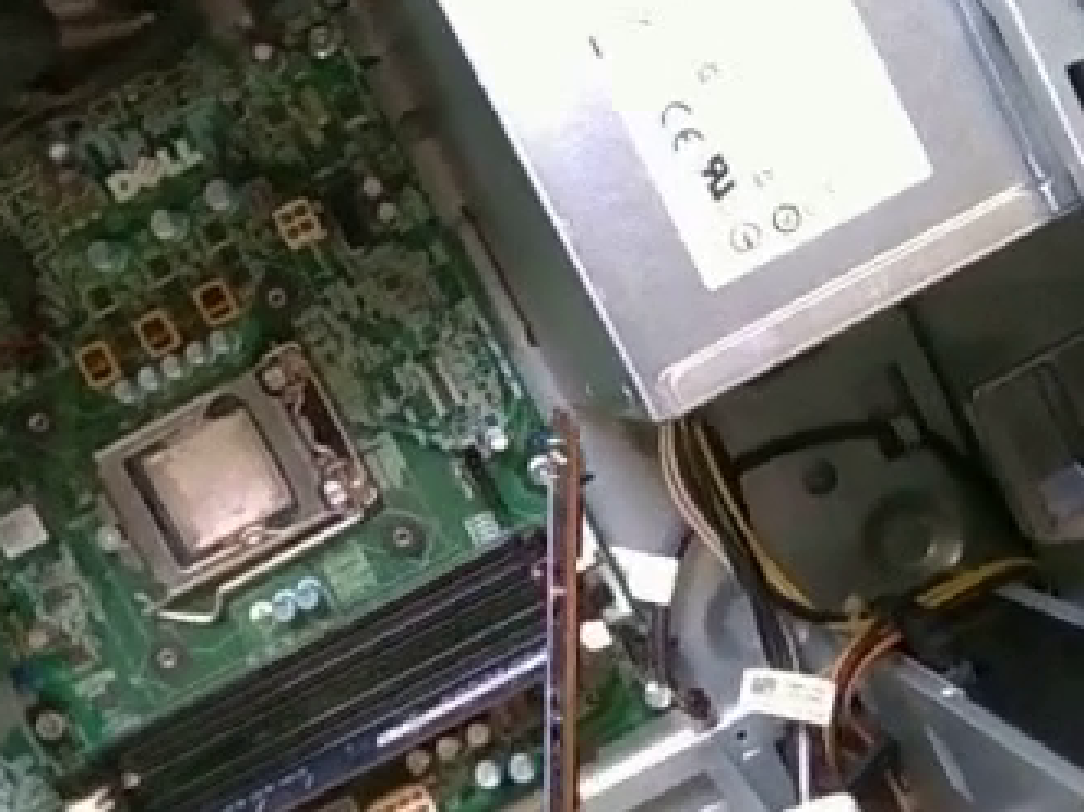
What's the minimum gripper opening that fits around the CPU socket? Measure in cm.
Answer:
The estimated width of the CPU socket is 6.7 cm.
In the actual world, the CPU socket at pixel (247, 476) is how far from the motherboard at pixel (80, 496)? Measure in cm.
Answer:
As the crow flies, the CPU socket at pixel (247, 476) to the motherboard at pixel (80, 496) is 4.8 cm.
